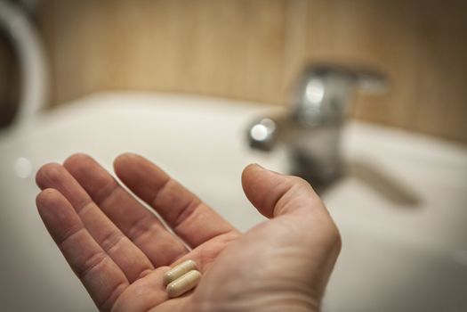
Prompt: How wide is the beige capsule pill at (183, 283) from the gripper's point of view?
Response: 0.008 meters

Prompt: how far away is the beige capsule pill at (183, 283) from the camera in this shot
Response: 0.428 meters

Prompt: How long is the beige capsule pill at (183, 283) in reality?
Response: 0.020 meters

